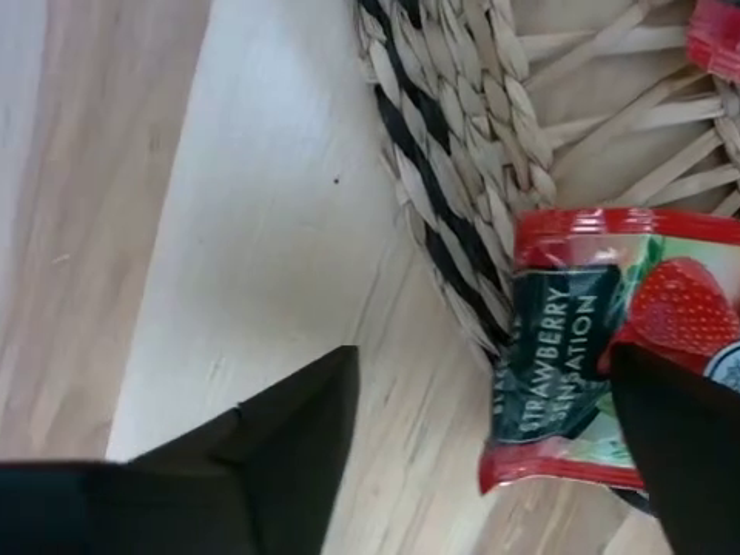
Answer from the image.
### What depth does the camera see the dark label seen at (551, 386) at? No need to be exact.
Around 106 mm.

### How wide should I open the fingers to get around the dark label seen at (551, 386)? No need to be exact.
I'd say 19 mm.

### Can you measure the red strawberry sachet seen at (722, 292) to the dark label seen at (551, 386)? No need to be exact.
Roughly 40 mm.

